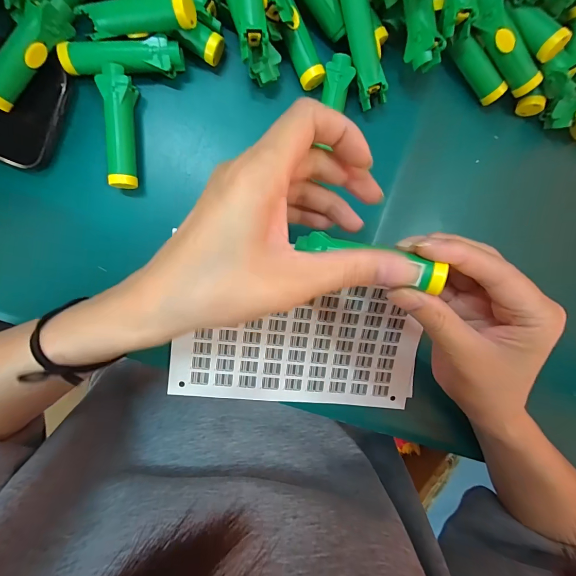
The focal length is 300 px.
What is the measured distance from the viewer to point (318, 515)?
21.2cm

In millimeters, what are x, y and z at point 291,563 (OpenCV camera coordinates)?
(2, 178, 195)

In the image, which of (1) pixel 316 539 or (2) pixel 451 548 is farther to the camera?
(2) pixel 451 548

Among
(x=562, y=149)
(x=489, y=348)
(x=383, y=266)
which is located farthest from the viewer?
(x=562, y=149)

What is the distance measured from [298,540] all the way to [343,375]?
0.121m

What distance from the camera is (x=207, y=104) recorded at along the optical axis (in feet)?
0.822

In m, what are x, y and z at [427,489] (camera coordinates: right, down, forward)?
(0.350, 0.503, 0.757)

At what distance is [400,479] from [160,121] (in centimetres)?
39.0

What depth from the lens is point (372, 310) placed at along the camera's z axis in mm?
254

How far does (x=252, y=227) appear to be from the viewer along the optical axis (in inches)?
5.25

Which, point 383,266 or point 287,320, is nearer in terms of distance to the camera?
point 383,266

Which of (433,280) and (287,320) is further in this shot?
(287,320)

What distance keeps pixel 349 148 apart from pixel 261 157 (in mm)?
53

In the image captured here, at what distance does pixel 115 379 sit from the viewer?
1.151ft

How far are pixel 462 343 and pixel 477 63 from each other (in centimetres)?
22.3

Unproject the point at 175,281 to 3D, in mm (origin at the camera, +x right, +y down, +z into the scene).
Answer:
(-50, -3, 134)

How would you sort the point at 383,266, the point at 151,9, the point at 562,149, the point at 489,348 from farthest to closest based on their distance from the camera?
the point at 562,149, the point at 151,9, the point at 489,348, the point at 383,266

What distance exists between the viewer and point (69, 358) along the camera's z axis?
0.151 metres

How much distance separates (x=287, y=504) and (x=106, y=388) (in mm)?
239

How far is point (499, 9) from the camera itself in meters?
0.211

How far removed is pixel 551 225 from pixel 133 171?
1.409ft

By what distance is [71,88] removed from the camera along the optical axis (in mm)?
222

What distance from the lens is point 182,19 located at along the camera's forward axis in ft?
0.642
